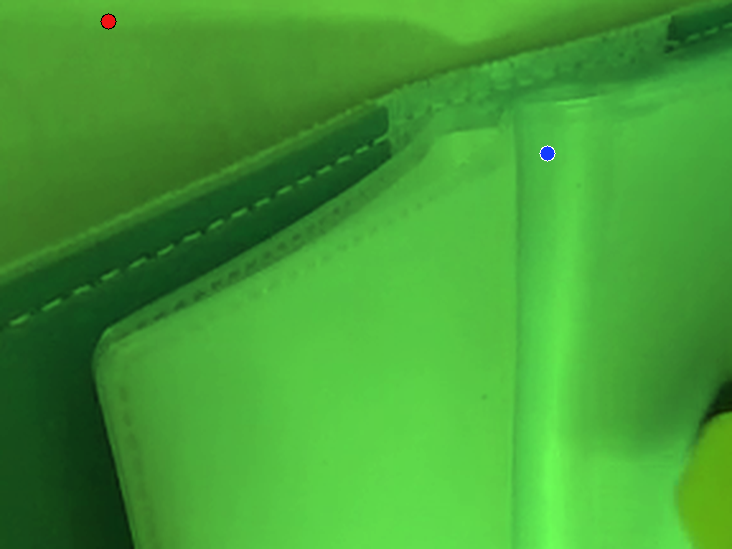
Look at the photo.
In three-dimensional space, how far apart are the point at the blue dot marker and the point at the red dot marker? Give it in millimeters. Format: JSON {"result_mm": 50}
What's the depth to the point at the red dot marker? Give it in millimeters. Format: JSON {"result_mm": 89}
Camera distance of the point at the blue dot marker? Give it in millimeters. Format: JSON {"result_mm": 115}
